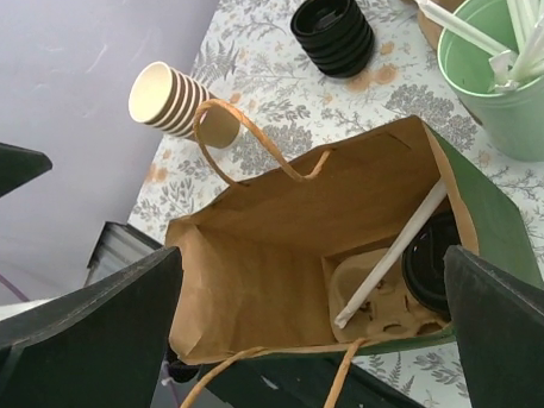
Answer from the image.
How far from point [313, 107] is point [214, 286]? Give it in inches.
14.5 inches

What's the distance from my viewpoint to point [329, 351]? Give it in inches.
10.2 inches

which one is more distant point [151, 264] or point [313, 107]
Point [313, 107]

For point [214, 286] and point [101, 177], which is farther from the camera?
Point [101, 177]

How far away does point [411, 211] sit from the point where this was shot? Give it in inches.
16.4 inches

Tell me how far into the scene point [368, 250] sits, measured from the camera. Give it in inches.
19.6 inches

